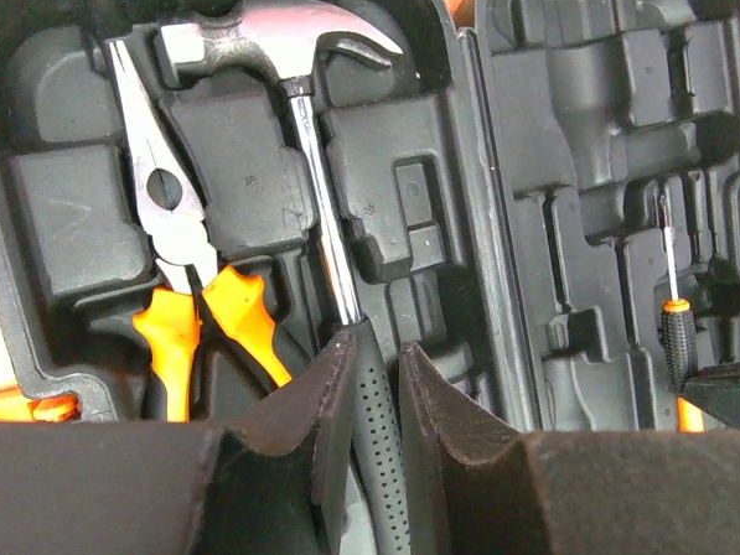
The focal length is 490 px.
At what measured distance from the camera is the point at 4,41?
13.1 cm

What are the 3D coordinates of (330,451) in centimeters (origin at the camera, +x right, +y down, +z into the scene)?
(-0.7, 3.2, 8.9)

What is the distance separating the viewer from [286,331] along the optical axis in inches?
6.44

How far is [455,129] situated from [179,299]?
0.105 m

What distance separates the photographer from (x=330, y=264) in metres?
0.164

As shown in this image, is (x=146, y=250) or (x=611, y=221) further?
(x=611, y=221)

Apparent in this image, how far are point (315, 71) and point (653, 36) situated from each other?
0.147m

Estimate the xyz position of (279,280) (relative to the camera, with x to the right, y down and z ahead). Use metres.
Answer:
(-0.030, 0.001, 0.164)

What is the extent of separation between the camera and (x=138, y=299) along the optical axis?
0.481ft

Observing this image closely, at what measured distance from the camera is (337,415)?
0.098 meters

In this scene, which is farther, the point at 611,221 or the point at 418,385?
the point at 611,221

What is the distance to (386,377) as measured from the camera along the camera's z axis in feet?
0.574

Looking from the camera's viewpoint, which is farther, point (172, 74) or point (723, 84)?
point (723, 84)

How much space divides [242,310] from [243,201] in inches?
1.31

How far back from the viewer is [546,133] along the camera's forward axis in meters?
0.196

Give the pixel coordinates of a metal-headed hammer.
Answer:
(284, 43)

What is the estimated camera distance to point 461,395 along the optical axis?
97mm

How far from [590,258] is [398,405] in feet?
0.324
